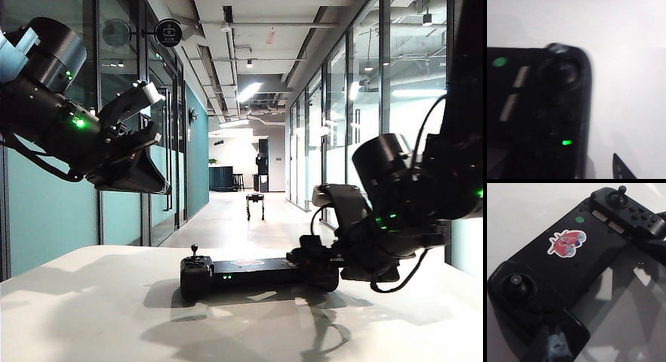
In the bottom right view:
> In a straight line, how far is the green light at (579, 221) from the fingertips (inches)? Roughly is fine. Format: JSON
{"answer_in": 8}
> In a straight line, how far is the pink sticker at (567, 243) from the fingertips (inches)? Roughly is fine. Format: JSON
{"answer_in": 7}
